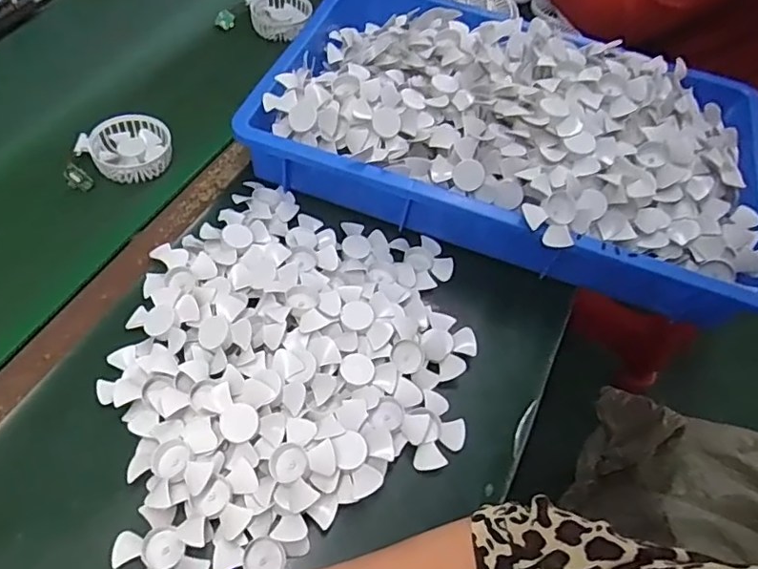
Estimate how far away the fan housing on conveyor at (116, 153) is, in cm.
65.6
